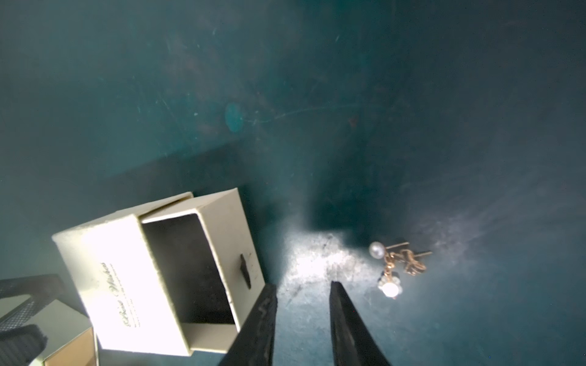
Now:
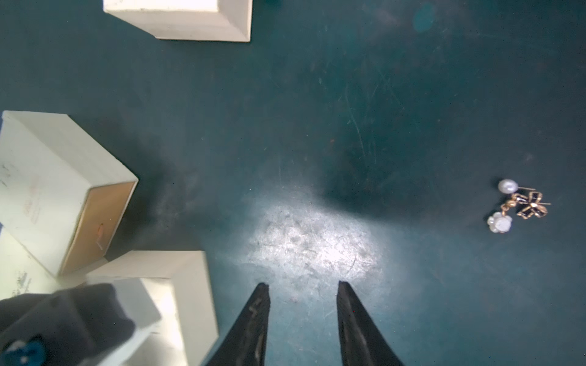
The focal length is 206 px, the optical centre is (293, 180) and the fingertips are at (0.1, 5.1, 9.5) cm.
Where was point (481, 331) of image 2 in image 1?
out of view
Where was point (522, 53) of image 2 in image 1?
[330, 116]
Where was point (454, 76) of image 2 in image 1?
[282, 158]
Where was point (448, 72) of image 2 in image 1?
[276, 157]
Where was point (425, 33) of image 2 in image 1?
[241, 130]
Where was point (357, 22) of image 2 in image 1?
[186, 141]
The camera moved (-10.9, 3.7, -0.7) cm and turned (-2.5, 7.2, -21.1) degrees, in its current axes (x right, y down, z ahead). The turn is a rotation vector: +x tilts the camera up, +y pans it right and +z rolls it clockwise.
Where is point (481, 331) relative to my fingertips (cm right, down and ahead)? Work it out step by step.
Same point in image 1: out of view, so can't triangulate
Depth by eye ≈ 13.7 cm
Right of the camera ≈ 12.6 cm
Down from the camera ≈ 9.4 cm
From the fingertips = (right, down, depth) - fingertips = (12.6, 9.4, 13.7) - (0.1, 5.1, 9.5) = (12.5, 4.3, 4.2) cm
Between the fingers? no
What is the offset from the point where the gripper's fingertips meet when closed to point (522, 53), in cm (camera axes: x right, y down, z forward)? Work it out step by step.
Same point in image 1: (330, 116)
Lens distortion: small
Corrected for the turn = (330, 116) rotated by (2.5, -7.2, 21.1) degrees = (326, 121)
Disparity in x = 326 - 522 = -196 px
Pixels from centre = 326 - 293 = 33 px
Depth = (focal length * move right - pixels from centre * move ahead) / disparity = (206 * (-10.9) - 33 * (-0.7)) / (-196) = (-2245.4 - (-23.1)) / (-196) = -2222.3 / (-196) = 11.3 cm
Right of the camera ≈ 12.7 cm
Down from the camera ≈ -6.5 cm
From the fingertips = (right, down, depth) - fingertips = (12.7, -6.5, 11.3) - (0.1, 5.1, 9.5) = (12.6, -11.6, 1.8) cm
Between the fingers? no
